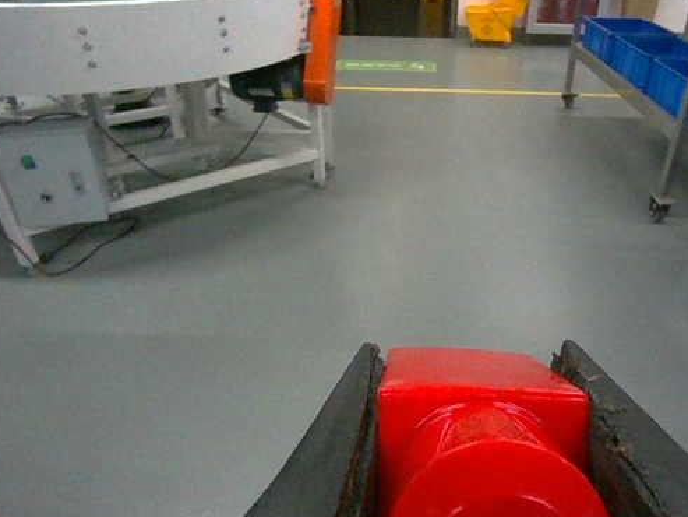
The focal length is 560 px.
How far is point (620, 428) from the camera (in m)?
0.077
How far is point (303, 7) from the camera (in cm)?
202.0
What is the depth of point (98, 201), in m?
1.832
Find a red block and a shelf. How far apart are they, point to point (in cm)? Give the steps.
Red block: at (479, 461), depth: about 6.4 cm
Shelf: at (678, 112), depth: about 219.1 cm
Gap across the image: about 119.0 cm
Depth gap = 219.1 - 6.4 = 212.7 cm
Straight-line distance = sqrt(gap across the image^2 + depth gap^2) = sqrt(119.0^2 + 212.7^2) = 243.7 cm
